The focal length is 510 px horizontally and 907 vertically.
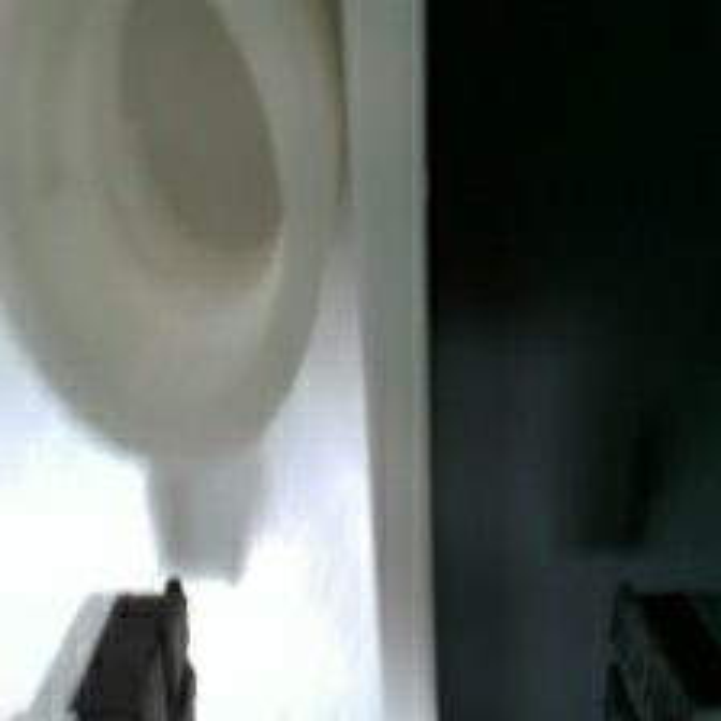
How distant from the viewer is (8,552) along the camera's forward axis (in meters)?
0.108
